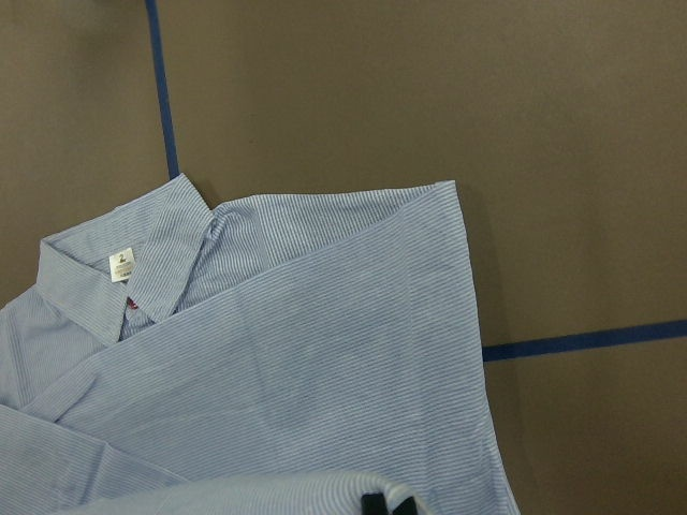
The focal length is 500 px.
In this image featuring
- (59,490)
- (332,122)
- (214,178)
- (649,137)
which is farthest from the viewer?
(59,490)

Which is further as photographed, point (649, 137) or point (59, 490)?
point (59, 490)

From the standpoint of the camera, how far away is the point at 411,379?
1.102 feet

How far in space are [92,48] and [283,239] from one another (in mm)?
261

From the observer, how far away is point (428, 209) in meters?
0.339

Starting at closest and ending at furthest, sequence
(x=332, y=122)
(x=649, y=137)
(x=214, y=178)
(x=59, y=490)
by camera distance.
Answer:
(x=649, y=137), (x=332, y=122), (x=214, y=178), (x=59, y=490)

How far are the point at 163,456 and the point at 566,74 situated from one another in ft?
1.340

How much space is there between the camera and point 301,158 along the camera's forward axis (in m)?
0.376

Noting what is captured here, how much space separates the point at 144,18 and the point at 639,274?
0.432m

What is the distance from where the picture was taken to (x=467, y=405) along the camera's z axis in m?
0.322

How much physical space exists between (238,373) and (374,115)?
219 mm

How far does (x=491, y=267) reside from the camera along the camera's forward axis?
0.328 meters

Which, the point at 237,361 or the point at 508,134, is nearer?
the point at 508,134

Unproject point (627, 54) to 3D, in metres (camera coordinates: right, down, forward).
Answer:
(0.177, -0.127, 0.310)

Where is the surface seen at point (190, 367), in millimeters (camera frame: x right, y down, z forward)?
(-123, 89, 396)

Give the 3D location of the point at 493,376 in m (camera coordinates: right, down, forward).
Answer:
(0.097, 0.079, 0.325)

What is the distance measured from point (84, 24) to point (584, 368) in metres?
0.498

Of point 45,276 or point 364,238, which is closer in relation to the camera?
point 364,238

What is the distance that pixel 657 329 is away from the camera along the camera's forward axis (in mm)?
296

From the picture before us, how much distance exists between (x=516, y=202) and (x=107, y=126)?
347mm

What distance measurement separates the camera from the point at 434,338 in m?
0.332

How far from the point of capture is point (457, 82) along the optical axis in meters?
0.341

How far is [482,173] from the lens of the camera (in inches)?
13.12
